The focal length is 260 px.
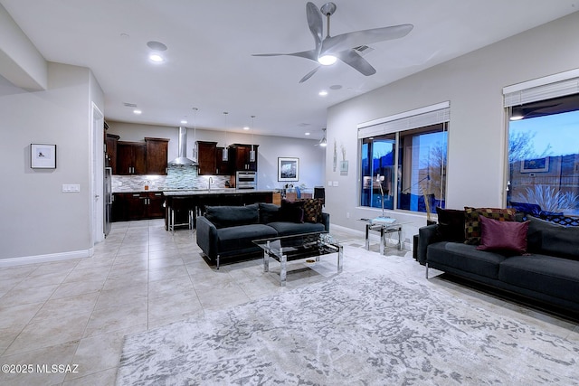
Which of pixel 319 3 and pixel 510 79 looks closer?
pixel 319 3

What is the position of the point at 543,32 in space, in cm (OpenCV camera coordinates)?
(300, -189, 306)

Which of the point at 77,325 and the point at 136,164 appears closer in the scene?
the point at 77,325

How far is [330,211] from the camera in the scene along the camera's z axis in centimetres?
647

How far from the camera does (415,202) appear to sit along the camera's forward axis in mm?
4828

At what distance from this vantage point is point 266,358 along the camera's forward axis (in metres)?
1.84

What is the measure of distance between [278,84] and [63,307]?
4.46 metres

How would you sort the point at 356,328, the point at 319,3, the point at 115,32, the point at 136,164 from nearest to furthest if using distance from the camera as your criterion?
the point at 356,328, the point at 319,3, the point at 115,32, the point at 136,164

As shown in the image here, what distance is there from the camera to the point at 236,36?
3.26 meters

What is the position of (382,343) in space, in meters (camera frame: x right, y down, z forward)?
(0.72, 1.17, 2.01)

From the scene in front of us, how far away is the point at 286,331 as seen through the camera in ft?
7.13

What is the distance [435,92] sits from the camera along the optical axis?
4176 mm

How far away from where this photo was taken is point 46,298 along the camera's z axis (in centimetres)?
278

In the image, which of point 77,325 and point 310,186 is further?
point 310,186

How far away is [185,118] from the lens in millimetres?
7652

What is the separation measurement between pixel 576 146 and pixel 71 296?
19.6ft

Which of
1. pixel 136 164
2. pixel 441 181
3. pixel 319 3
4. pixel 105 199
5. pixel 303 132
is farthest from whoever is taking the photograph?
pixel 303 132

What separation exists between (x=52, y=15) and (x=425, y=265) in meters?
5.35

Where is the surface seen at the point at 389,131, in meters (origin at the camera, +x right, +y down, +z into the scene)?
(1.93, -1.19, 5.00)

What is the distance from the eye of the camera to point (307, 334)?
2.12 metres

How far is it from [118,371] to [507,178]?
15.1ft

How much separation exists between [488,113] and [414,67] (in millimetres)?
1346

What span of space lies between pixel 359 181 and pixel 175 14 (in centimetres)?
435
